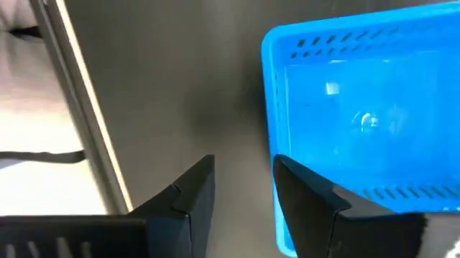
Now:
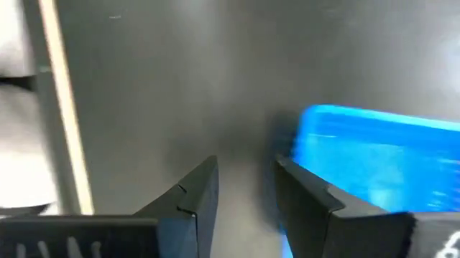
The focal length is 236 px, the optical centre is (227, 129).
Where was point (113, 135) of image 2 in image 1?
[125, 74]
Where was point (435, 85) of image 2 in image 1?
out of view
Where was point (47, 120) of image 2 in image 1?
[56, 63]
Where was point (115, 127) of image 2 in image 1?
[126, 64]
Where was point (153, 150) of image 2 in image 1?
[168, 88]
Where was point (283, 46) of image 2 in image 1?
out of view
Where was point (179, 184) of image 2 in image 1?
on the gripper
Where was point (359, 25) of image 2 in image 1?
out of view
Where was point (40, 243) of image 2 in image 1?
on the gripper
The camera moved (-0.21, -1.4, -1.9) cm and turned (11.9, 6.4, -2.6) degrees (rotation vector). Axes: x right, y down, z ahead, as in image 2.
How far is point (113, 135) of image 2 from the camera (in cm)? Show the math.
In image 1: (125, 74)
Lens distortion: small
With the camera's turn undone = (125, 74) rotated by (-11.9, -6.4, 2.6) degrees = (97, 117)
Disparity in y = 117 - 135 = -18 px
Pixels from centre = 117 - 129 = -12 px
Depth = (focal length * move down - pixels from centre * move ahead) / disparity = (236 * (-1.4) - (-12) * (-1.9)) / (-18) = (-330.4 - 22.8) / (-18) = -353.2 / (-18) = 19.6 cm
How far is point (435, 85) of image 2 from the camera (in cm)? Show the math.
In image 1: out of view, so can't triangulate
Estimated depth: about 18.3 cm
